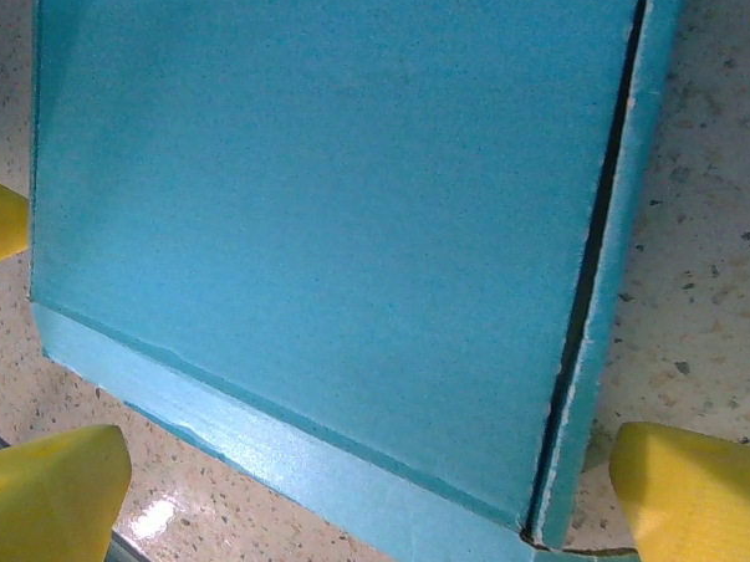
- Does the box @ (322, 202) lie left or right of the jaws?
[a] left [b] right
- [a] left
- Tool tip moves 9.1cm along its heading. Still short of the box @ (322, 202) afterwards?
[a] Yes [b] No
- [b] No
